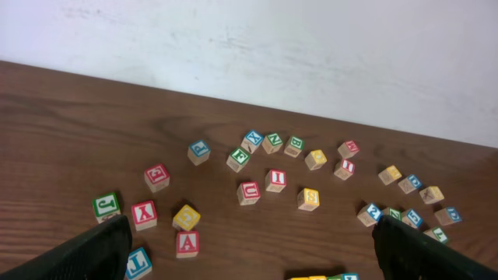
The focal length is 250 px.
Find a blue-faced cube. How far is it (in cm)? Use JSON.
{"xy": [199, 151], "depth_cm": 45.4}
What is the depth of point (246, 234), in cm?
42.4
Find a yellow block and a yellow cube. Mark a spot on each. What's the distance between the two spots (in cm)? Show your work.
Yellow block: at (317, 154), depth ≈ 53.6 cm
Yellow cube: at (187, 217), depth ≈ 38.2 cm
Offset in the image plane ≈ 25.1 cm
Depth offset = 53.6 - 38.2 = 15.4 cm
Straight-line distance = sqrt(offset in the image plane^2 + depth offset^2) = sqrt(25.1^2 + 15.4^2) = 29.4 cm
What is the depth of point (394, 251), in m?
0.082
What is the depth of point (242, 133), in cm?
54.8
